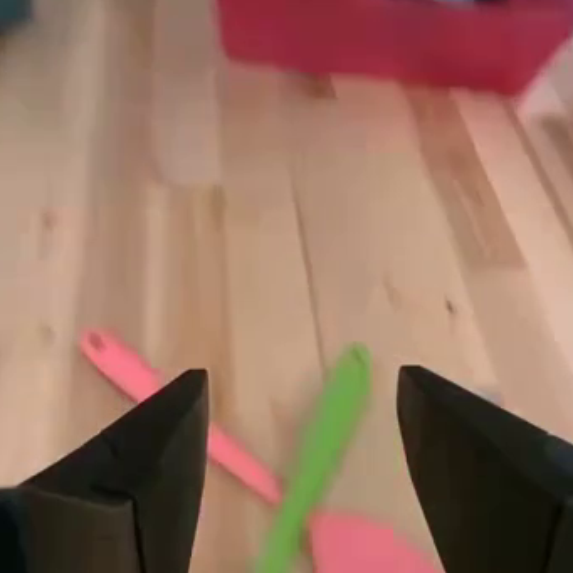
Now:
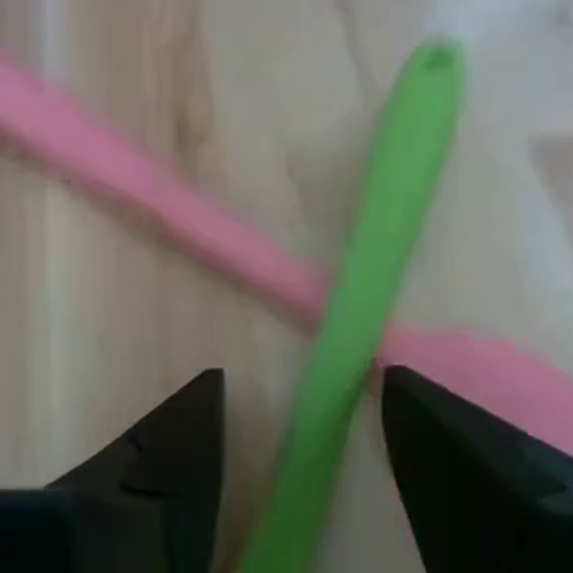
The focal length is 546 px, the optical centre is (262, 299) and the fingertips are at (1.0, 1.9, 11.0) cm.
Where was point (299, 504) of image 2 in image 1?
out of view
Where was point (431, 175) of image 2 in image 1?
[346, 426]
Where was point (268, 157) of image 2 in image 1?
[259, 398]
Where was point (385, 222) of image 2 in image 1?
[317, 454]
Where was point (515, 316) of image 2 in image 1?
[396, 511]
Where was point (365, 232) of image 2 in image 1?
[306, 458]
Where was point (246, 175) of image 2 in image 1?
[246, 412]
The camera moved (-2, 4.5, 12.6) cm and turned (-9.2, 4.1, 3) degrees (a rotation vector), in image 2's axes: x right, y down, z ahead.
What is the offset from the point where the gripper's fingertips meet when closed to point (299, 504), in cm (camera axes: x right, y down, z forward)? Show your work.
Match in image 1: out of view, so can't triangulate
Estimated depth ~ 10.1 cm
Right of the camera = (x - centre x) * depth / focal length = (299 - 262) * 10.1 / 546 = 0.7 cm
Down from the camera = (y - centre y) * depth / focal length = (504 - 299) * 10.1 / 546 = 3.8 cm
Offset = (right, down, depth) - fingertips = (0.7, 3.8, 10.1) - (1.0, 1.9, 11.0) = (-0.3, 1.9, -0.9) cm
Would closing now pinch that exact spot? maybe
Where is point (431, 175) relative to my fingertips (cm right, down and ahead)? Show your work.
Match in image 1: (346, 426)
Lens distortion: small
Without the rotation = (346, 426) rotated by (9.2, -4.1, -3) degrees = (309, 332)
Disparity in y = 332 - 175 = 157 px
Pixels from centre = 332 - 299 = 33 px
Depth = (focal length * move down - pixels from centre * move ahead) / disparity = (546 * 4.5 - 33 * 12.6) / 157 = (2457 - 415.8) / 157 = 2041.2 / 157 = 13.0 cm
Right of the camera = (x - centre x) * depth / focal length = (431 - 262) * 13.0 / 546 = 4.0 cm
Down from the camera = (y - centre y) * depth / focal length = (175 - 299) * 13.0 / 546 = -3.0 cm
Offset = (right, down, depth) - fingertips = (4.0, -3.0, 13.0) - (1.0, 1.9, 11.0) = (3.0, -4.9, 2.0) cm
Would closing now pinch that exact spot? no
